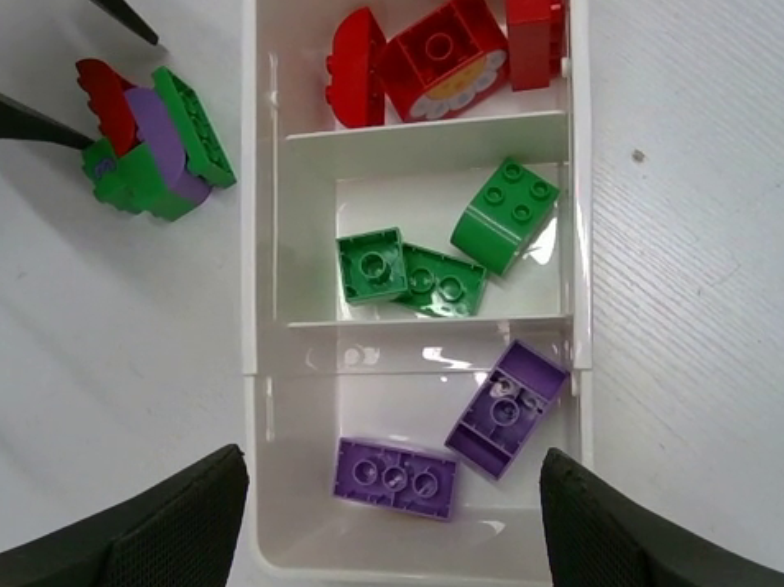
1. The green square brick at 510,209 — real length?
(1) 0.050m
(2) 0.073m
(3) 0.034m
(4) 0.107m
1
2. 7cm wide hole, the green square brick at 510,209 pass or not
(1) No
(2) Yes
2
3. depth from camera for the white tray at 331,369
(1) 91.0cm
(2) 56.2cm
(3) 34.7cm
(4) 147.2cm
3
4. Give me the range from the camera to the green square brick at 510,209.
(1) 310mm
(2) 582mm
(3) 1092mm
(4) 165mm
1
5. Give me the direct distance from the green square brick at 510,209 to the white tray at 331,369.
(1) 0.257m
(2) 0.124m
2
